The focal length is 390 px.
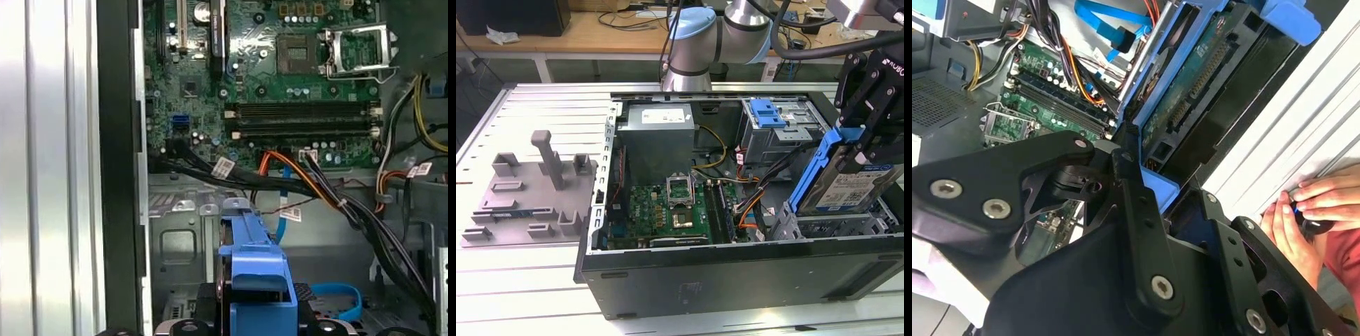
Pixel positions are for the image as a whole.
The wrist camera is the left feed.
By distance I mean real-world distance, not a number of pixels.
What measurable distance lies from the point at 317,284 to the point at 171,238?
163 mm

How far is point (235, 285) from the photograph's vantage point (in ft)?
0.40

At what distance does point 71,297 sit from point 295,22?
0.37 metres

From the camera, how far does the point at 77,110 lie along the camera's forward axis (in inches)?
15.82

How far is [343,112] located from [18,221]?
1.154ft

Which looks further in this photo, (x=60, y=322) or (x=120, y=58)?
(x=60, y=322)

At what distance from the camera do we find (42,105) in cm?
40.0

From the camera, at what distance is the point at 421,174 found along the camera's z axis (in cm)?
33.3

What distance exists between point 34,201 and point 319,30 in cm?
34.4

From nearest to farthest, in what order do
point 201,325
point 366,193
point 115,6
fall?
point 201,325 → point 115,6 → point 366,193

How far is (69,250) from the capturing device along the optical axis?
40.5 centimetres

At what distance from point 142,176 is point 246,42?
217mm

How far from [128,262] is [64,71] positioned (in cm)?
25.1

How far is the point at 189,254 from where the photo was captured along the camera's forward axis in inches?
16.22

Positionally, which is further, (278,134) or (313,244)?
(313,244)

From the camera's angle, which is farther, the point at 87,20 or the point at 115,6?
the point at 87,20

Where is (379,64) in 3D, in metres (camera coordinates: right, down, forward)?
(0.157, -0.105, 0.387)

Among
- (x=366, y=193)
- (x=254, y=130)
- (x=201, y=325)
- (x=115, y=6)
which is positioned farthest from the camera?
(x=366, y=193)

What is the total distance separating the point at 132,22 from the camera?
0.24 metres

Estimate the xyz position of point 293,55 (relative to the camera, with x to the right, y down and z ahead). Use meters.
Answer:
(0.073, -0.117, 0.398)

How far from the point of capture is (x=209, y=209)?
255 millimetres

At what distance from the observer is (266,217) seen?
359mm

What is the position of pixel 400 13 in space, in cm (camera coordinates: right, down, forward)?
(17.3, -15.1, 37.1)
